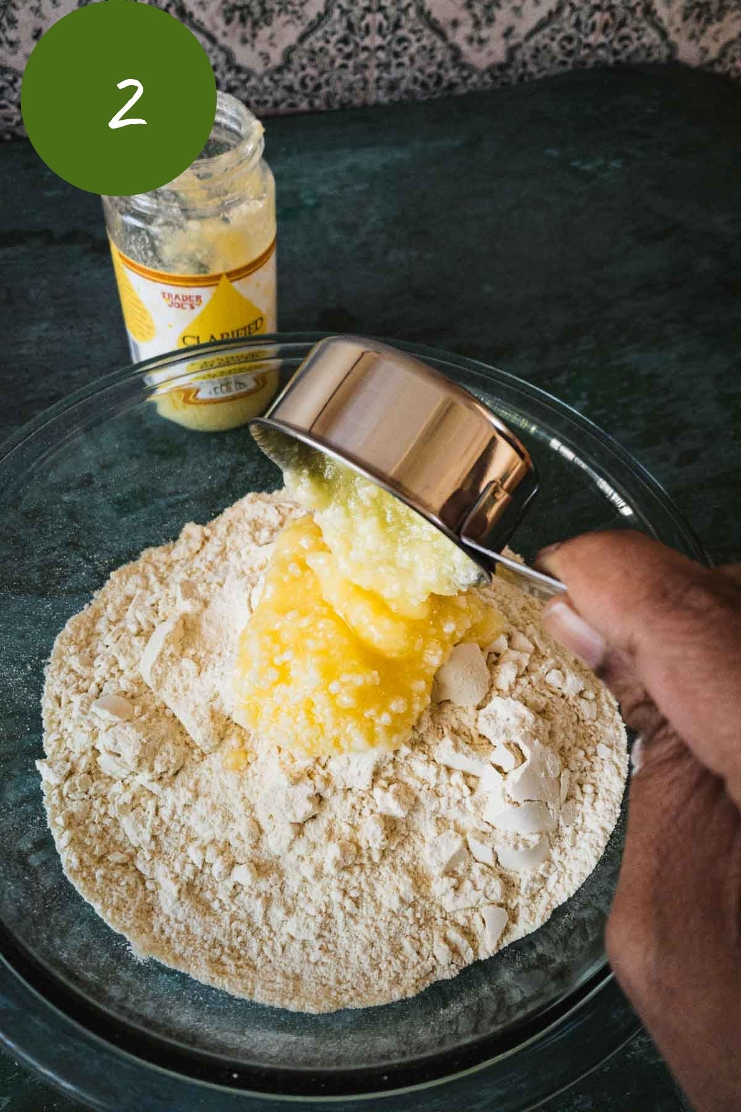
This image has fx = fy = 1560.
What is the true length of the glass jar at (x=204, y=269), not its size in pixels? Measure in m. Number only. -> 0.117
Tell me how wide the yellow melted butter at (x=352, y=622) is. Measure in m. Number only. -> 0.073
I'm about to grab the glass jar at (x=204, y=269). How wide is it? Measure in m. Number only. -> 0.056
Depth of the stainless steel measuring cup at (x=410, y=445) from the viewer? Measure in m. Number only. -> 0.454
How much is the distance from the stainless steel measuring cup at (x=410, y=445) to the yellow melted butter at (x=352, y=622)? Measure in m. Number only. -> 0.073
Say the depth of the glass jar at (x=204, y=269). Measure in m. Number only. -> 0.544
